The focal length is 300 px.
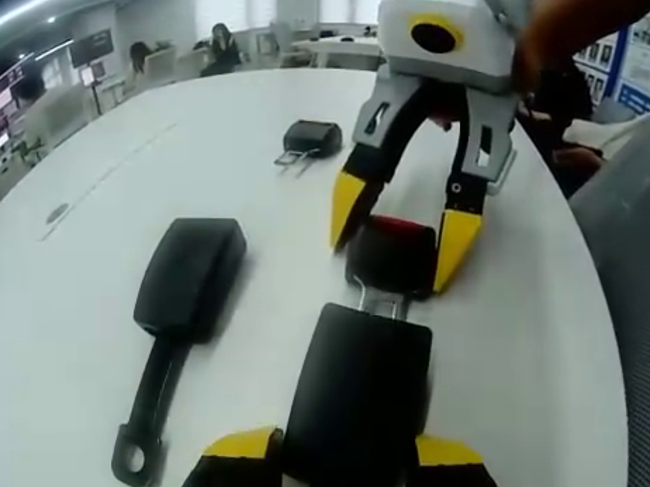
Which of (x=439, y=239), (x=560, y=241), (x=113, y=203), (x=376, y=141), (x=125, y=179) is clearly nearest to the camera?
(x=439, y=239)

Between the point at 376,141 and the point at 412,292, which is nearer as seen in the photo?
the point at 412,292

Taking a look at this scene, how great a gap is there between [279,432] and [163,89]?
108.9cm

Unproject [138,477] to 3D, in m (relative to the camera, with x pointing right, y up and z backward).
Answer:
(-0.087, -0.099, -0.083)

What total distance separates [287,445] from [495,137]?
7.51 inches

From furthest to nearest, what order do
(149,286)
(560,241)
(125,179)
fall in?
(125,179)
(560,241)
(149,286)

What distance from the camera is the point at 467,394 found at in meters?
0.120

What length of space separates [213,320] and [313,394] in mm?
81

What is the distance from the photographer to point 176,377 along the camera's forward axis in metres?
0.128

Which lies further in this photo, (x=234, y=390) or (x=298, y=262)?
(x=298, y=262)

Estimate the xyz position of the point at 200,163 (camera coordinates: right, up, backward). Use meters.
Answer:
(-0.136, 0.092, -0.304)

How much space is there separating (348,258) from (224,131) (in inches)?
11.98

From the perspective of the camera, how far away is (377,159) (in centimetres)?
18.5

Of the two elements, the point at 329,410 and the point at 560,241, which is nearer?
the point at 329,410

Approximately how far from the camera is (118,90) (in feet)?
9.882

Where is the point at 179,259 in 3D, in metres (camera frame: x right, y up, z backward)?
(-0.081, -0.006, -0.153)

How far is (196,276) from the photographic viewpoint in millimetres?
148

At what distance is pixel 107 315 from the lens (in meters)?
0.157

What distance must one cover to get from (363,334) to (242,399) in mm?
66

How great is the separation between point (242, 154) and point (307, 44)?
2299mm

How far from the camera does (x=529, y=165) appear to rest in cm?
32.8

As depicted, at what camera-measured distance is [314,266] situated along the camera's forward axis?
0.185 metres

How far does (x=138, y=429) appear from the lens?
0.327 ft
